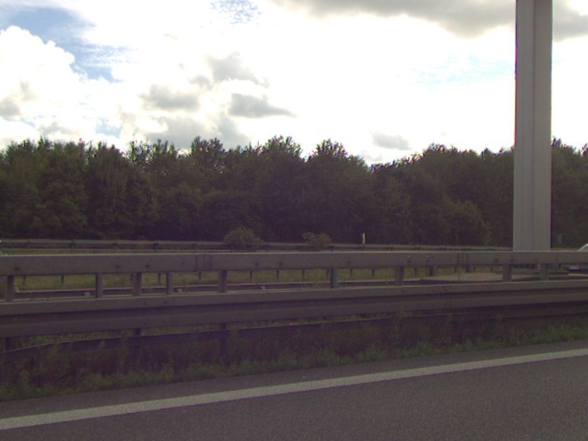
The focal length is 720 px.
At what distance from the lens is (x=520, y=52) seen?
12.2 meters

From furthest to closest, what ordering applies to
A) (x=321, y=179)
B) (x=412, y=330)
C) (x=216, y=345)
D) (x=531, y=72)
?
(x=321, y=179) > (x=531, y=72) > (x=412, y=330) > (x=216, y=345)

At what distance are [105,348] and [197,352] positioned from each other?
1110 millimetres

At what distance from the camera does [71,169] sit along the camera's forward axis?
170ft

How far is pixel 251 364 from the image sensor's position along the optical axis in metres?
7.54

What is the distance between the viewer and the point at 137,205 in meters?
54.8

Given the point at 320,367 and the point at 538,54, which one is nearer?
the point at 320,367

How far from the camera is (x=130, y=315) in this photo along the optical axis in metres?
7.05

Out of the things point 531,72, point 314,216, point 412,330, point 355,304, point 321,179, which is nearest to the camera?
point 355,304

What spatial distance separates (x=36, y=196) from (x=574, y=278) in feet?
148

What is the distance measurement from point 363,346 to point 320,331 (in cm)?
71

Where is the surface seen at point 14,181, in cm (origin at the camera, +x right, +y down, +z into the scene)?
(-2155, -289, 5413)

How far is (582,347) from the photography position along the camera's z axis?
29.8ft

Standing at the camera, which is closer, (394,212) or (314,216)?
(314,216)

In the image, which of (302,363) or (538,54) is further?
(538,54)

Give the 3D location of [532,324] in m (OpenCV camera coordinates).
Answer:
(3.68, 1.55, 11.34)

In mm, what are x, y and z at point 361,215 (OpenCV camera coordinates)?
(5925, -407, 64842)

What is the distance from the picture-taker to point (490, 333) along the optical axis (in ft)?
32.5

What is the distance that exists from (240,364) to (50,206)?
4541 cm

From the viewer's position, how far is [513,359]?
26.7 feet

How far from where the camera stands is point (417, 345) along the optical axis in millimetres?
8946

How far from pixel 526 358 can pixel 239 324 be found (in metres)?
3.26

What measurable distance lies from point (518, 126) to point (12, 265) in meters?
8.64
